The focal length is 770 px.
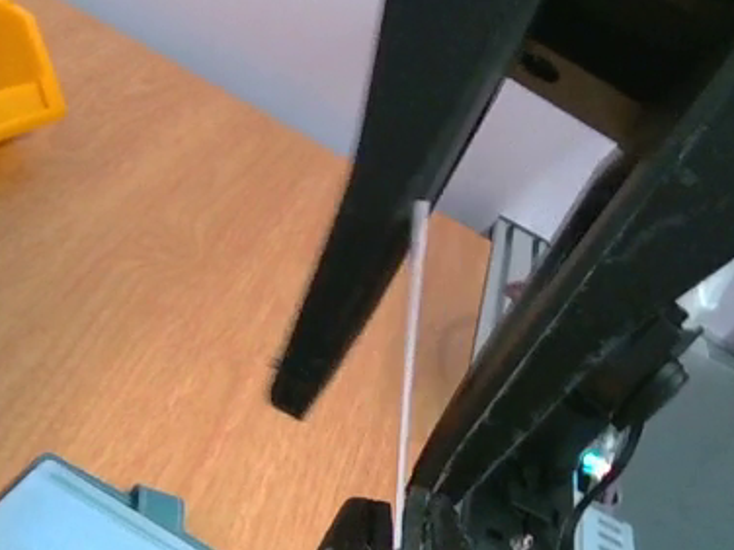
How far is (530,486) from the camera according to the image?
453 millimetres

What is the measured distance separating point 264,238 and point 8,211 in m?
0.172

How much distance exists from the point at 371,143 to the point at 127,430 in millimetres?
330

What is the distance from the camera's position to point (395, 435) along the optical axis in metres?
0.467

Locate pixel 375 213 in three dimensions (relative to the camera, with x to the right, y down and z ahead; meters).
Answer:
(0.001, -0.008, 0.094)

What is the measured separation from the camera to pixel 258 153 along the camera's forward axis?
65.5 cm

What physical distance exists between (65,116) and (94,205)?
0.106 meters

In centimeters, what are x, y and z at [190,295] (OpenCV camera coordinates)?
(-11.0, 1.3, 48.0)

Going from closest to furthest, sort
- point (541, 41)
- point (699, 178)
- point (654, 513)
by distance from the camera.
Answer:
1. point (699, 178)
2. point (541, 41)
3. point (654, 513)

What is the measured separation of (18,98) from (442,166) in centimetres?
46.5

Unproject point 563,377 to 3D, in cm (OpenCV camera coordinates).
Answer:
(2.4, 1.3, 9.5)

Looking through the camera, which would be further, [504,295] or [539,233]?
[539,233]

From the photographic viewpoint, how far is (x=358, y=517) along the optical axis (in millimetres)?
84

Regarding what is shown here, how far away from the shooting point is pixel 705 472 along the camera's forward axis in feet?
1.895

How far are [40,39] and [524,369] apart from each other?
494mm

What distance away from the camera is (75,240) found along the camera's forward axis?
0.470m

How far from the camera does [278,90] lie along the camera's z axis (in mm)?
727

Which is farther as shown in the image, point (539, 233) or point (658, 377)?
point (539, 233)

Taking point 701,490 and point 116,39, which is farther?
point 116,39

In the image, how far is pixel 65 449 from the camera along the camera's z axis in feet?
1.185

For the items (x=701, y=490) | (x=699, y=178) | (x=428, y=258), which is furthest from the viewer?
(x=428, y=258)

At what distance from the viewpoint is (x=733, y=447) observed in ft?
2.052

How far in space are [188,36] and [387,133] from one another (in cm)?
68.4
